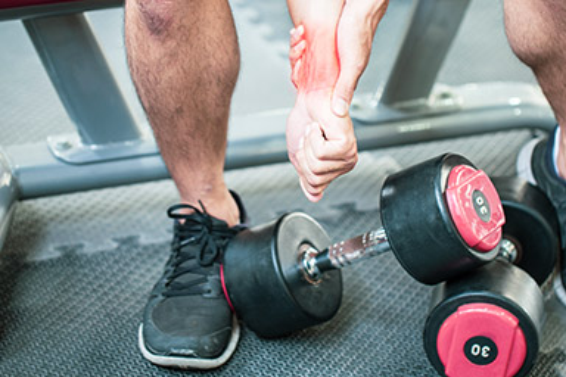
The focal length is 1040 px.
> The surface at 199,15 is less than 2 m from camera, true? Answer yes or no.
yes
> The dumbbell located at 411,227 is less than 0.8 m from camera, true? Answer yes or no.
no
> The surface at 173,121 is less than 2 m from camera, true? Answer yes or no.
yes
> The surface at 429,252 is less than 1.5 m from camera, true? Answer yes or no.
yes
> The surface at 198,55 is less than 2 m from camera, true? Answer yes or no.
yes
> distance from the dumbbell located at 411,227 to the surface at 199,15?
323 mm
